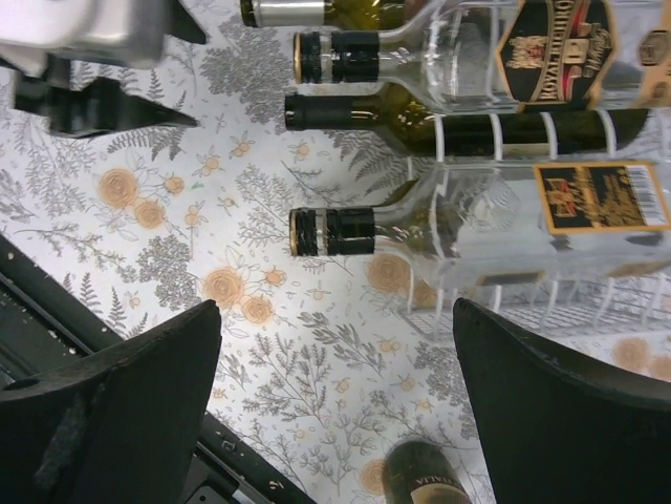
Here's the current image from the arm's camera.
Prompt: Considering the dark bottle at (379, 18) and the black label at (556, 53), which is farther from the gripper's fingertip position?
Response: the dark bottle

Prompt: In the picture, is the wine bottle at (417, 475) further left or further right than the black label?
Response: left

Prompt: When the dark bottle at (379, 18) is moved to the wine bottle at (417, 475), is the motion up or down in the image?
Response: down

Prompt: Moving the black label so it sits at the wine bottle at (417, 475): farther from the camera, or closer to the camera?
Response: farther

